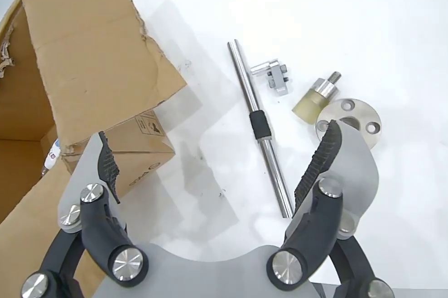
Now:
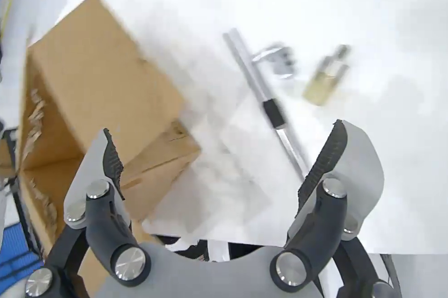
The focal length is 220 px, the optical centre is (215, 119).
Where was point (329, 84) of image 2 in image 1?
[320, 104]
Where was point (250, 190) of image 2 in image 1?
[217, 204]
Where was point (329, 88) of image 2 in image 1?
[319, 108]
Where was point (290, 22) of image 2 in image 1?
[290, 45]
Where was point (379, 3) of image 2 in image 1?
[371, 44]
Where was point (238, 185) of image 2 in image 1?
[205, 197]
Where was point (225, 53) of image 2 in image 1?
[222, 61]
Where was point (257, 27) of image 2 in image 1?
[259, 43]
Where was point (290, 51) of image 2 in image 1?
[286, 70]
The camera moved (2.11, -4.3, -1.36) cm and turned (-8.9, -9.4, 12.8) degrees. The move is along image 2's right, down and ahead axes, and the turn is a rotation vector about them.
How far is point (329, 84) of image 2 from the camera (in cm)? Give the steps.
In image 1: (320, 104)
Lens distortion: too large to triangulate
Depth by eye ≈ 20.6 cm
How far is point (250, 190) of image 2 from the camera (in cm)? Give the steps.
In image 1: (217, 204)
Lens distortion: small
With the camera's turn undone = (217, 204) rotated by (8.9, 9.4, -12.8) degrees = (267, 162)
Shift in y = 162 − 190 = -28 px
Pixels from centre = 162 − 119 = 43 px
Depth = (focal length × move down − pixels from centre × move ahead) ÷ shift = (220 × (-4.3) − 43 × (-1.36)) ÷ (-28) = (-946 − (-58.48)) ÷ (-28) = -887.52 ÷ (-28) = 31.7 cm
